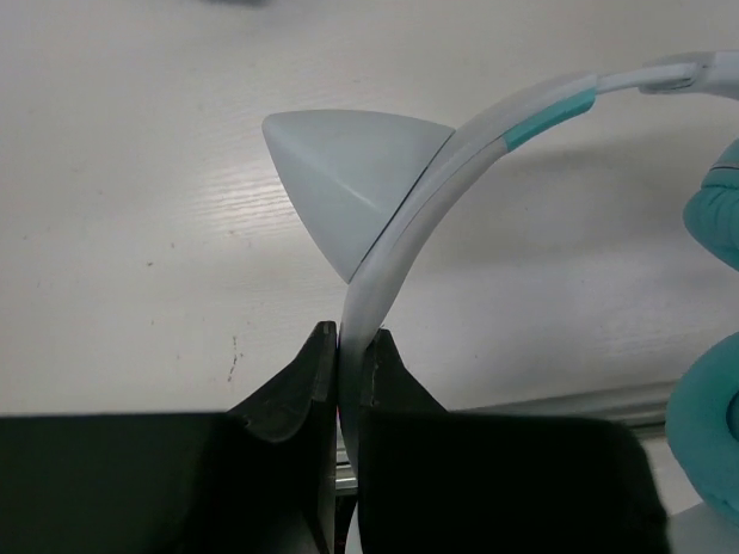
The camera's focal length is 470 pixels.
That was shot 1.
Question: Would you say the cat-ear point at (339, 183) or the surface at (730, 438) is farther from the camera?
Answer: surface at (730, 438)

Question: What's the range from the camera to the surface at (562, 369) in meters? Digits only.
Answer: 0.361

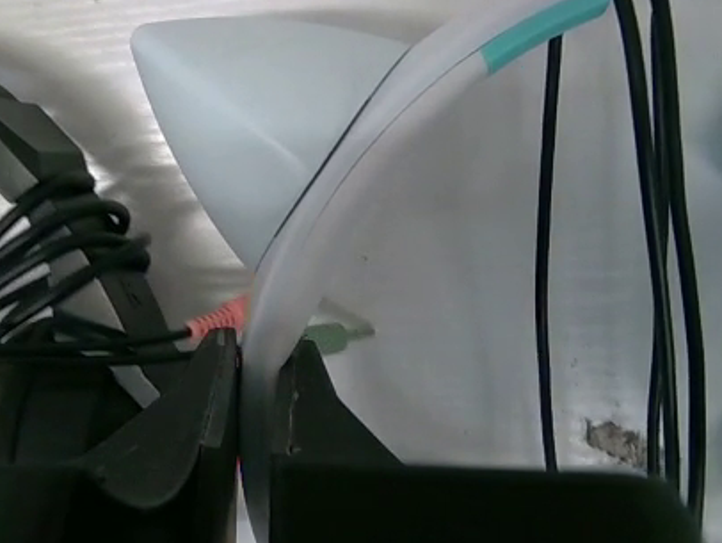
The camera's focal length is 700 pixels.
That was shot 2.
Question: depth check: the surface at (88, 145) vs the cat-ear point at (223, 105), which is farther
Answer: surface at (88, 145)

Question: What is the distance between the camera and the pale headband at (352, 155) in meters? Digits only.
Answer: 0.114

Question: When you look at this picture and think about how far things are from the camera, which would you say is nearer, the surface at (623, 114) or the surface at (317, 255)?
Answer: surface at (317, 255)

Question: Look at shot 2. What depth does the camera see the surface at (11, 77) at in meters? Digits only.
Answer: 0.183

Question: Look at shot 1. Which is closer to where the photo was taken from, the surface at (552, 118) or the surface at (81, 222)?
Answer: surface at (552, 118)

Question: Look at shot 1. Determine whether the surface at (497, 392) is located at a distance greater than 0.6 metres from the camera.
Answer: nope

